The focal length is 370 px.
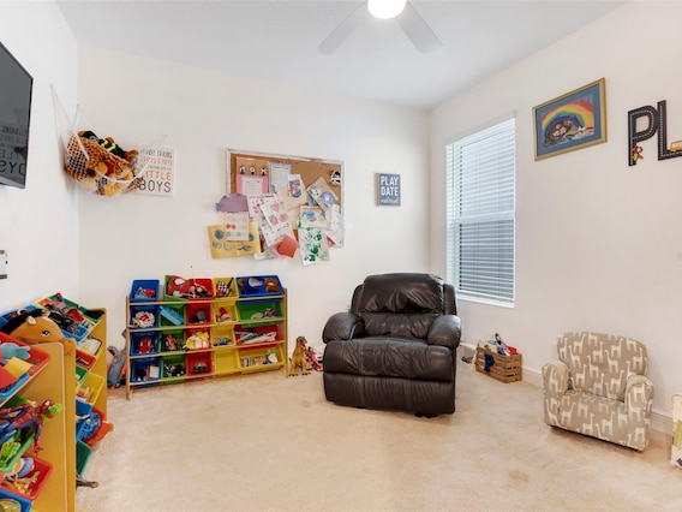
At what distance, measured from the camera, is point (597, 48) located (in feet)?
8.27

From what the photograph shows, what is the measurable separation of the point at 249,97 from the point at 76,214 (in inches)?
66.8

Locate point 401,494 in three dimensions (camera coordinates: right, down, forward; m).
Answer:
(0.26, 1.04, 1.62)

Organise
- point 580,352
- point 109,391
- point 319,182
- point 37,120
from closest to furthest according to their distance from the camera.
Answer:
point 37,120, point 580,352, point 109,391, point 319,182

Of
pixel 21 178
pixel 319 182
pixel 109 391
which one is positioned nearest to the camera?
pixel 21 178

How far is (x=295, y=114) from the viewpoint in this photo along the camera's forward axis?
3.49m

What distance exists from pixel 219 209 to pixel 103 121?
1.07 metres

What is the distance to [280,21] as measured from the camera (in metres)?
2.47

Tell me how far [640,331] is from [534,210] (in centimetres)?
111

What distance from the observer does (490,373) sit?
310 cm

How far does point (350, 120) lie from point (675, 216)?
8.78 feet

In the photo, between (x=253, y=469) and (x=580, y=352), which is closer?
(x=253, y=469)

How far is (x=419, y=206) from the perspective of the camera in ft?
13.5

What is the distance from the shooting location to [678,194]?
7.01 ft

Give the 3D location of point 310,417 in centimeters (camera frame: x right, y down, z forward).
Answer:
(-20, 103, 235)

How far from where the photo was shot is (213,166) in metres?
3.19

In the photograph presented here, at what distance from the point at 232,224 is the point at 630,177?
2.93 m

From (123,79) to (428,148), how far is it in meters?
2.98

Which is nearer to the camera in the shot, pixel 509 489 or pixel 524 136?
pixel 509 489

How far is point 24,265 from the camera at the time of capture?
1.81m

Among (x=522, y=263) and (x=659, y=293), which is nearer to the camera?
(x=659, y=293)

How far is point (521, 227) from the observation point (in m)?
3.10

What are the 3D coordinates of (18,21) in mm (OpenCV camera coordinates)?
(-1538, -1119, 1740)
